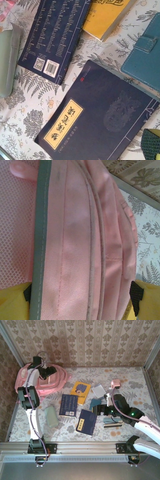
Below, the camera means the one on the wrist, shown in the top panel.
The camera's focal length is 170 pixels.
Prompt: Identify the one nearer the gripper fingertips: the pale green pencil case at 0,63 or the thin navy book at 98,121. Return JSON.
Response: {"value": "thin navy book"}

